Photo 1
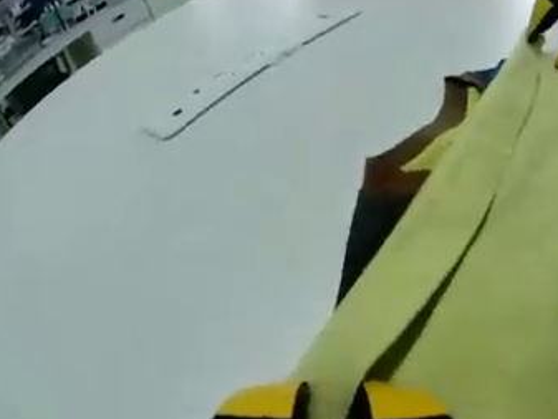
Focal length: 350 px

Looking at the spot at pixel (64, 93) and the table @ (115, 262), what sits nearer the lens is the table @ (115, 262).
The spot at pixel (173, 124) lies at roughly 12.1 inches from the camera.
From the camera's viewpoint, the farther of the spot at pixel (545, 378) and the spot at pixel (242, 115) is the spot at pixel (242, 115).
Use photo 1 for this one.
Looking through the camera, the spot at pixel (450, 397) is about 4.1 inches away.
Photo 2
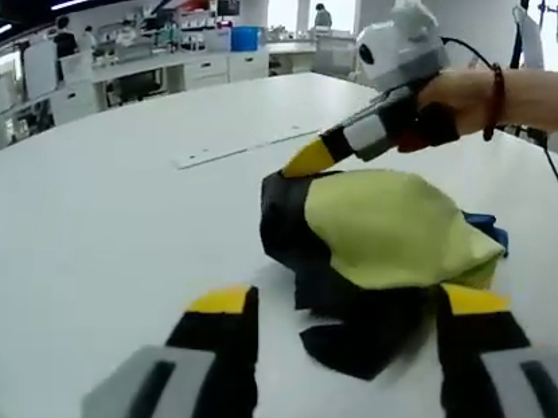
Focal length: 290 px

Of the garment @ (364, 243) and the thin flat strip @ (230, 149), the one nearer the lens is the garment.
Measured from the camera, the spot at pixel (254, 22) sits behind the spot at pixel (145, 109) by 191.8 inches.
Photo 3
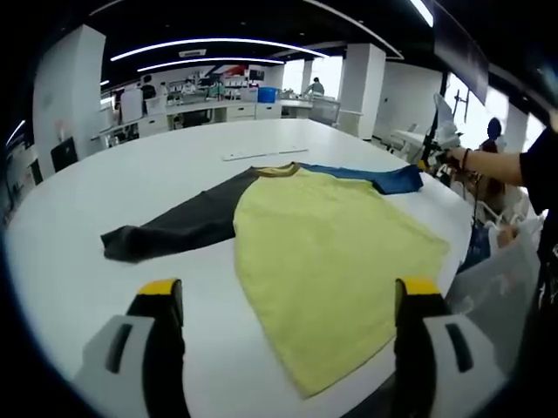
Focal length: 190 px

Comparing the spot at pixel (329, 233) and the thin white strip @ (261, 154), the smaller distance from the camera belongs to the spot at pixel (329, 233).
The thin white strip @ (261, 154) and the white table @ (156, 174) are 12.7 inches apart.
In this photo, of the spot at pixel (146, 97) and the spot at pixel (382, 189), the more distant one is the spot at pixel (146, 97).
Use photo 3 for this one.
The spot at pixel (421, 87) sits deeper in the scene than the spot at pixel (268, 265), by 105.6 inches.
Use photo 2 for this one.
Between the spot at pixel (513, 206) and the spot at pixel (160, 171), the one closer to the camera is the spot at pixel (513, 206).
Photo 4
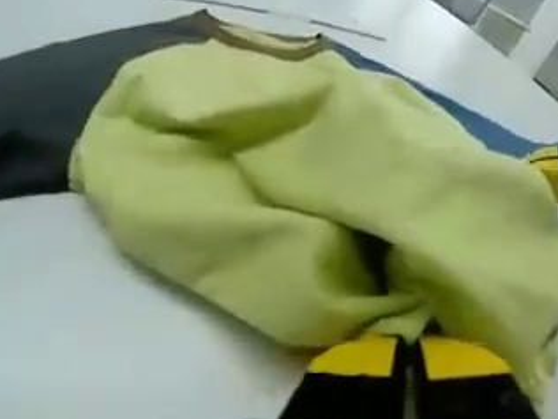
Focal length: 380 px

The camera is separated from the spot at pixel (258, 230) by 5.2 inches.
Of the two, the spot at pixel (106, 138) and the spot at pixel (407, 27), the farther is the spot at pixel (407, 27).
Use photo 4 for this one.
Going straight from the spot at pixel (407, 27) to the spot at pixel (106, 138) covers 20.6 inches.
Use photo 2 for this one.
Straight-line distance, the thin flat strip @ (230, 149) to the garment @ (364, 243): 14.3 inches.
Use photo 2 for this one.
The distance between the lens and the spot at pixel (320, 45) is 97.3 inches.
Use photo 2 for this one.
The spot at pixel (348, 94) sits 32.6 inches from the camera.
